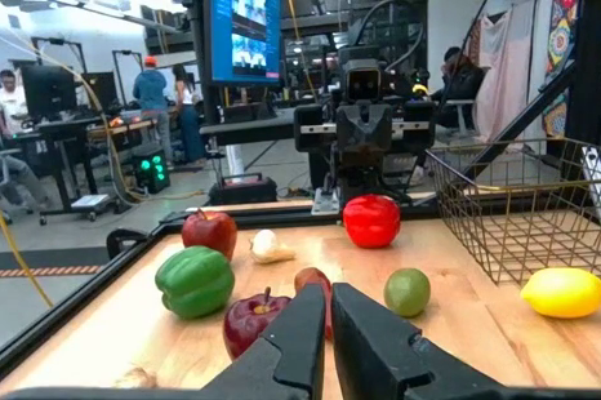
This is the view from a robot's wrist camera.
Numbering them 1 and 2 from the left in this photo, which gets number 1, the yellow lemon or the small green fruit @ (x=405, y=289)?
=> the small green fruit
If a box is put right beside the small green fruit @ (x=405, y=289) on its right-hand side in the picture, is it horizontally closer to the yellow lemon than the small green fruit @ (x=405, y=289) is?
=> yes
